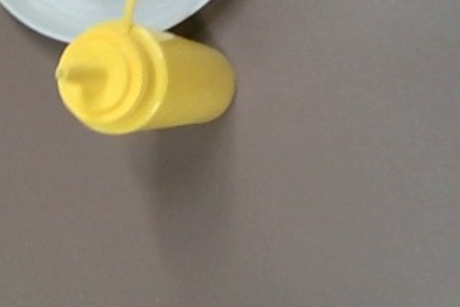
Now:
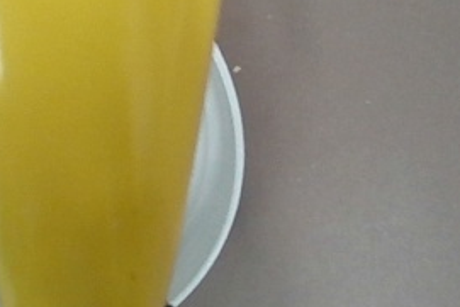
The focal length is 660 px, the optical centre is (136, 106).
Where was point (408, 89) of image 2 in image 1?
out of view
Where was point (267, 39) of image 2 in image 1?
out of view
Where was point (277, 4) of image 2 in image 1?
out of view
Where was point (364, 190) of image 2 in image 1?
out of view
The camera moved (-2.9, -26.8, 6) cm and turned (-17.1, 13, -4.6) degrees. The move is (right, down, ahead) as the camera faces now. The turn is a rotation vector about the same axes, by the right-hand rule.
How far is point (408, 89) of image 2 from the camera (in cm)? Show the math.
Match in image 1: out of view, so can't triangulate
Depth ≈ 26.2 cm
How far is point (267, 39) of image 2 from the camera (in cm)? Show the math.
Match in image 1: out of view, so can't triangulate
Depth ≈ 26.4 cm
